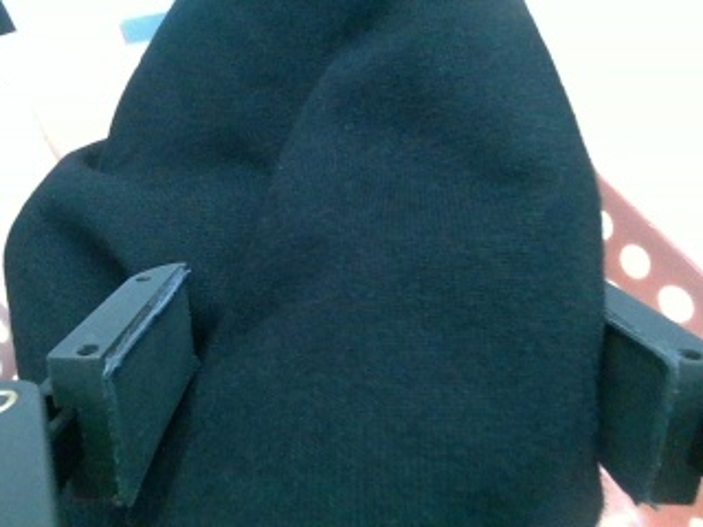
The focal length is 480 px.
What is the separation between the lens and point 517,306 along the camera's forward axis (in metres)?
0.070

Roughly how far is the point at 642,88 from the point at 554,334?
0.322 metres

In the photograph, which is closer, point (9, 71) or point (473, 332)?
point (473, 332)

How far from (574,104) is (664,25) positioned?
141 millimetres

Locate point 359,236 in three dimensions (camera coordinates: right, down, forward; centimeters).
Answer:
(0.1, -0.4, 7.7)

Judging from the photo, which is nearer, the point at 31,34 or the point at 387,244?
the point at 387,244

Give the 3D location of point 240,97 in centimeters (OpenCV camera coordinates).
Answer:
(-2.6, -3.9, 11.2)

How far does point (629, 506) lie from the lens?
15.1 cm

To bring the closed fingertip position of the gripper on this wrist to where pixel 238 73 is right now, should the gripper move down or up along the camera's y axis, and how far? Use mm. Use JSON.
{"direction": "up", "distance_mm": 53}

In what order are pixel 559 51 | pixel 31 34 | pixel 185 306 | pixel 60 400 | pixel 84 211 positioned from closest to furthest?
pixel 60 400
pixel 185 306
pixel 84 211
pixel 31 34
pixel 559 51

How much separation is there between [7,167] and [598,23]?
1.371 feet

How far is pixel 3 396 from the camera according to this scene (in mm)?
61

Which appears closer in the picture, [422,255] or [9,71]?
[422,255]

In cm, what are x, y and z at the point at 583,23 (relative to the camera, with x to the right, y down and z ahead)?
(18.2, -19.0, 38.6)

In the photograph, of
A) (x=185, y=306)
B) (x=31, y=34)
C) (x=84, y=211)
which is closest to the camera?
(x=185, y=306)

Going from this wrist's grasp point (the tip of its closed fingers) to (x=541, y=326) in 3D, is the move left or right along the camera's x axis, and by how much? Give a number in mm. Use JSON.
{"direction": "right", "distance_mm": 25}

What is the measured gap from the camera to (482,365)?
0.067m

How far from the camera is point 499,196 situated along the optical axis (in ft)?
0.248

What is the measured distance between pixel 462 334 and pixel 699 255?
8.8cm

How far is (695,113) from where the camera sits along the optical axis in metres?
0.301

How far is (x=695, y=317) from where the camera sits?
0.123 m

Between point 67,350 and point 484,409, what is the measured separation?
0.190 feet

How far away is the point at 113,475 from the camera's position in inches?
2.59

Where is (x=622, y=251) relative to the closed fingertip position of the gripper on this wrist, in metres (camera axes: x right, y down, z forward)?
(0.076, -0.011, 0.028)

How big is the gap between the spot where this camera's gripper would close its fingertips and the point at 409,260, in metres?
0.042

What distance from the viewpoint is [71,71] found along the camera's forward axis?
23.7 centimetres

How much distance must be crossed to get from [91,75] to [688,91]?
360 millimetres
